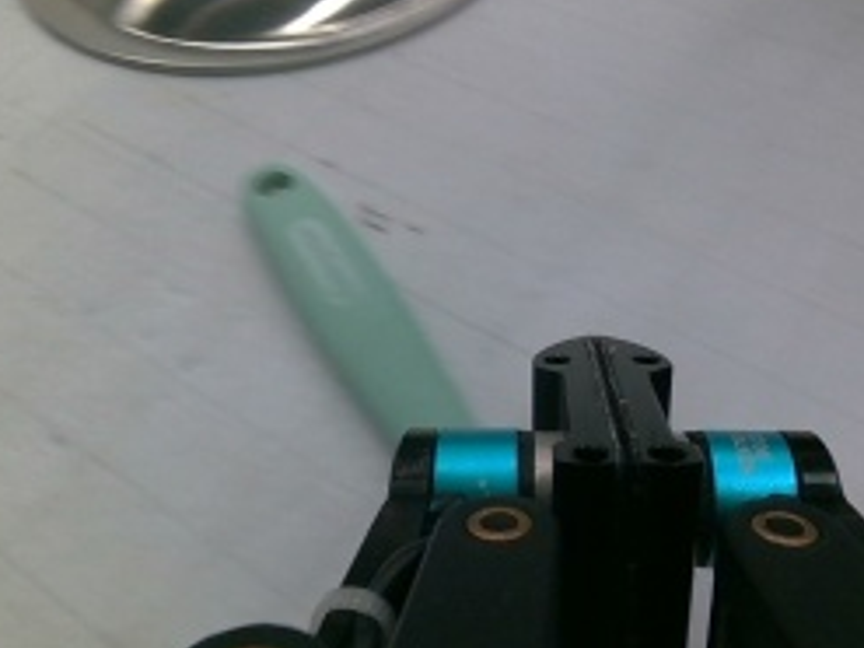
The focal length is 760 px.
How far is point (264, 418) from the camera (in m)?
0.14
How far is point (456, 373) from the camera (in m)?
0.14
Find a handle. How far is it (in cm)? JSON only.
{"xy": [341, 292], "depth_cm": 14.9}
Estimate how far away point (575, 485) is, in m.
0.08
